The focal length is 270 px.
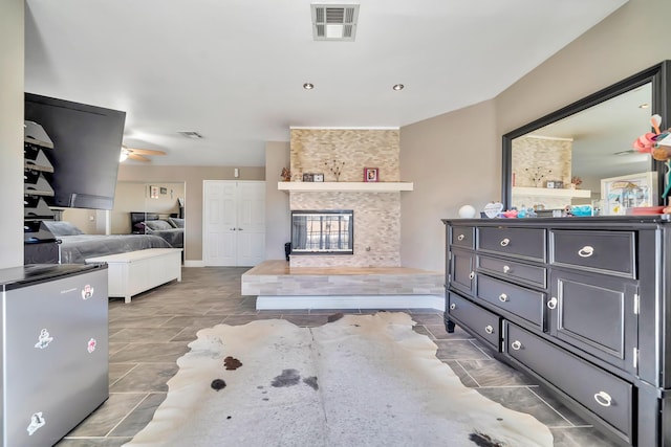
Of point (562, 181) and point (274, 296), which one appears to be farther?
point (274, 296)

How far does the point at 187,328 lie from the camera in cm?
267

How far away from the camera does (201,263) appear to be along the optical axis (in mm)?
6301

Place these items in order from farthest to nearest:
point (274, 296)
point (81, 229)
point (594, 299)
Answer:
1. point (81, 229)
2. point (274, 296)
3. point (594, 299)

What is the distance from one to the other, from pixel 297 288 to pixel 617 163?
9.60ft

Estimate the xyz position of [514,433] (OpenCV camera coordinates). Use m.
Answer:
(0.86, 1.01, 1.32)

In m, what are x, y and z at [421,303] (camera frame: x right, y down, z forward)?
(1.08, 0.99, 3.41)

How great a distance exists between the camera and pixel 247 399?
1.57m

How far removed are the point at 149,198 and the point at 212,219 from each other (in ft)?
5.50

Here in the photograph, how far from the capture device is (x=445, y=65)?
2361 millimetres

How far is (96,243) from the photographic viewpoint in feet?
12.7

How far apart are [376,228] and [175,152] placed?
4.32 metres

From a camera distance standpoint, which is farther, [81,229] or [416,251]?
[81,229]

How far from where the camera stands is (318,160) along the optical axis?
406 cm

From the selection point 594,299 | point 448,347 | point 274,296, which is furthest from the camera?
point 274,296

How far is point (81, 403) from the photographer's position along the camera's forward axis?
1374mm

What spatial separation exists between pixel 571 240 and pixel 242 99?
10.4 feet

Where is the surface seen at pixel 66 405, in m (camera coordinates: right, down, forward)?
(-1.26, 0.86, 1.29)

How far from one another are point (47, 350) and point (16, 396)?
171mm

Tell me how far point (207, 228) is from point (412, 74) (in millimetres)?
5471

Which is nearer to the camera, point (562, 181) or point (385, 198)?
point (562, 181)

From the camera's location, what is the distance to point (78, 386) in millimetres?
1353

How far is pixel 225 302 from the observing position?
140 inches
